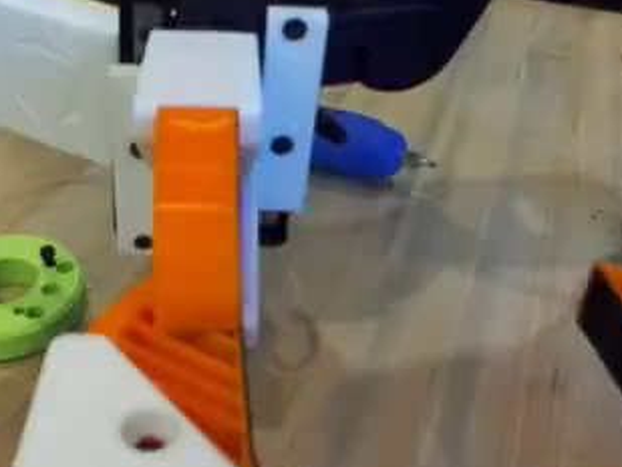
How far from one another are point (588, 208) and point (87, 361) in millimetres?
473

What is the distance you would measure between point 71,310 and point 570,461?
263 mm

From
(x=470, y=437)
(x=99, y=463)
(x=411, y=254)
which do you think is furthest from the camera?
(x=411, y=254)

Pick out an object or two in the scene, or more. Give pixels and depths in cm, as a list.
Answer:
- lime-green disc (1, 294): 40.6 cm
- screwdriver (361, 141): 52.0 cm

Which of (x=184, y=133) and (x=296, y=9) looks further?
(x=296, y=9)

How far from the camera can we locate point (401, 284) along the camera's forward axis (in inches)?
17.96

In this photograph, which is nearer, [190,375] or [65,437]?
[65,437]

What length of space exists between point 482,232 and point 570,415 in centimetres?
15.8

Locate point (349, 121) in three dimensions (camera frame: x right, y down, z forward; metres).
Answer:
(0.026, -0.080, 0.531)

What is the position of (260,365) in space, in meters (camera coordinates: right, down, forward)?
(-0.027, 0.070, 0.388)

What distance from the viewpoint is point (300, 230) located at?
1.608 ft

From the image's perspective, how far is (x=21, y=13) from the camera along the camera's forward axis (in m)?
0.25

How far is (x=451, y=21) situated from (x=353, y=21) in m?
0.05

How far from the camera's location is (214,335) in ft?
0.53

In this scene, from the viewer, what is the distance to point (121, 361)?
139 millimetres

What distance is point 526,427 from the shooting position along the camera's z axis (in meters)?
0.37

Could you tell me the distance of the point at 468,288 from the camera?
1.506 feet

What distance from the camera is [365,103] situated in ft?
2.16
